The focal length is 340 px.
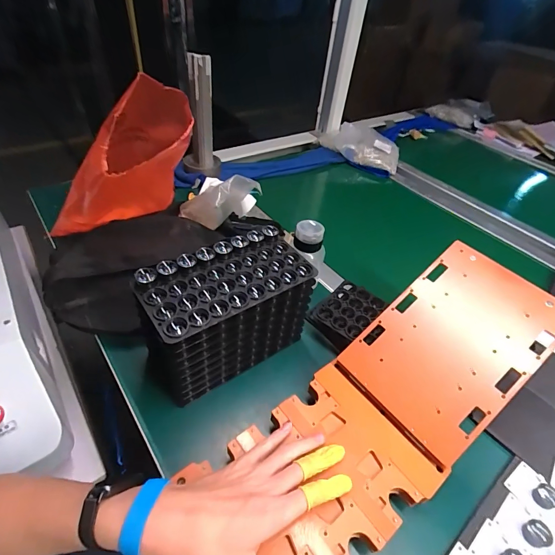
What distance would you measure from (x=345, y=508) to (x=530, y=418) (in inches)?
11.42

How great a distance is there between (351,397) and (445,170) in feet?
4.228

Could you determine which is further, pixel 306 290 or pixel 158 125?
pixel 158 125

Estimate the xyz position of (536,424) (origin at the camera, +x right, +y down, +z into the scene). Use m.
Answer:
(0.335, 0.189, 0.436)

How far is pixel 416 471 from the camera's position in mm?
355

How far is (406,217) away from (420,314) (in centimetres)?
51.1

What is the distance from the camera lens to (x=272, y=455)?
1.101 feet

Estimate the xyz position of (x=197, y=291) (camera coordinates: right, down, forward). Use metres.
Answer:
(-0.087, 0.015, 0.366)

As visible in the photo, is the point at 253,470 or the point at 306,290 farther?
the point at 306,290

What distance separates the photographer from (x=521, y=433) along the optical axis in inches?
16.61

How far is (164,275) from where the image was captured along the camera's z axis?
368mm

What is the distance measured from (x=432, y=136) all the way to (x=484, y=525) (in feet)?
3.789

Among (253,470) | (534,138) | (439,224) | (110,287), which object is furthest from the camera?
(534,138)

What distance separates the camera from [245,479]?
1.026 feet

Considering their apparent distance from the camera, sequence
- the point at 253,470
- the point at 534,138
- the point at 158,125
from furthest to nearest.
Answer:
1. the point at 534,138
2. the point at 158,125
3. the point at 253,470

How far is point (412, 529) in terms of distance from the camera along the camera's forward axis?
343 mm

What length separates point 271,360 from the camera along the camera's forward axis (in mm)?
471

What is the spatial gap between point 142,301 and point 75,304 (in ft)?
0.720

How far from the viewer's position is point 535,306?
395 mm

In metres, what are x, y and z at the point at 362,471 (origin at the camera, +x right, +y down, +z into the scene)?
(0.089, 0.202, 0.351)

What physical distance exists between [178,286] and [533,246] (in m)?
0.765

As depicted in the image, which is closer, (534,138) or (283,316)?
(283,316)

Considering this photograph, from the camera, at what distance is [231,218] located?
0.631m
